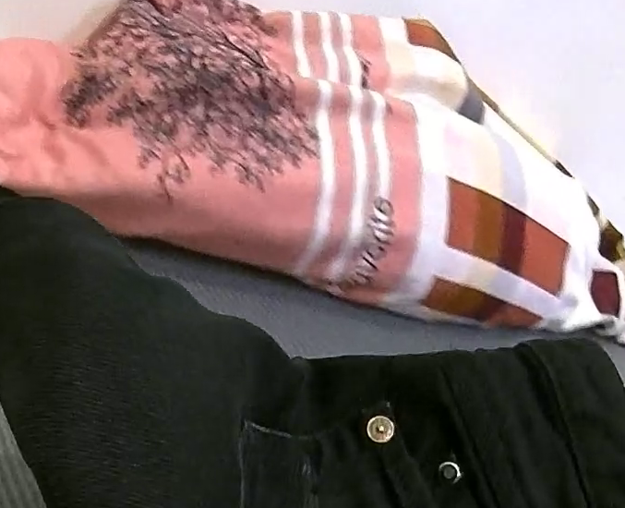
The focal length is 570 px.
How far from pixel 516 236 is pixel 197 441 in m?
0.387

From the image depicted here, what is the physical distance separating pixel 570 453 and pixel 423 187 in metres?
0.241

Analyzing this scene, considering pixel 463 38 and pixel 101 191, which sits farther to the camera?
pixel 463 38

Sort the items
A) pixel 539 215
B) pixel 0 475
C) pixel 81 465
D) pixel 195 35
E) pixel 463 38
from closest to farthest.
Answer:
pixel 81 465, pixel 0 475, pixel 195 35, pixel 539 215, pixel 463 38

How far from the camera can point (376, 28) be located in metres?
0.468

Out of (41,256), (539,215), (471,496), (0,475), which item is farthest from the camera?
(539,215)

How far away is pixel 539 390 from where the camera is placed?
0.199m

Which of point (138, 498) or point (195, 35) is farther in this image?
point (195, 35)

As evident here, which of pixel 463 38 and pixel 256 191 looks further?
pixel 463 38

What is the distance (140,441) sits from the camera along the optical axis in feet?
0.312

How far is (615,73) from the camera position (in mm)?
585

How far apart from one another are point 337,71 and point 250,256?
6.48 inches

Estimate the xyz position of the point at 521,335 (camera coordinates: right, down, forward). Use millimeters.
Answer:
(202, 67, 516)

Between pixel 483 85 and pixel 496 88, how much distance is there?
0.017 meters

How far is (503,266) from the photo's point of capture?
432mm

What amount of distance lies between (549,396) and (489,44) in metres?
0.443

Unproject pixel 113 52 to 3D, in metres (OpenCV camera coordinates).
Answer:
(-0.126, -0.144, 0.355)

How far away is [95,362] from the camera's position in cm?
10.1

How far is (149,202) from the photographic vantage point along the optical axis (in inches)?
13.20

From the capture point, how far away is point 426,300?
0.418 meters

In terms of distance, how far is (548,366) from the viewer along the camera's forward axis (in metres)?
0.206

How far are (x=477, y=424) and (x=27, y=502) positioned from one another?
181mm

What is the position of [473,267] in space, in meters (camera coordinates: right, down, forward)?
(0.121, 0.005, 0.416)
